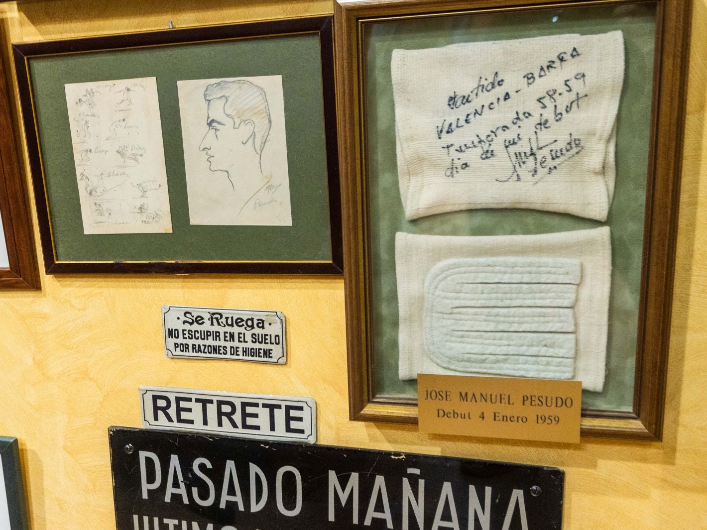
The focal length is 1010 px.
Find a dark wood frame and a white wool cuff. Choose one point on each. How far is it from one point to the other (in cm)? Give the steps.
Dark wood frame: at (165, 41), depth ~ 101.5 cm
White wool cuff: at (509, 124), depth ~ 95.1 cm
Offset in the image plane ~ 34.2 cm
Depth offset = 101.5 - 95.1 = 6.4 cm
Straight-line distance = sqrt(offset in the image plane**2 + depth offset**2) = sqrt(34.2**2 + 6.4**2) = 34.8 cm
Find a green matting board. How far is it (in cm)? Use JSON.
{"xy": [167, 73], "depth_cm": 102.7}
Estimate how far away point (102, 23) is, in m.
1.040
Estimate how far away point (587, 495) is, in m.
1.029
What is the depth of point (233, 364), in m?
1.103
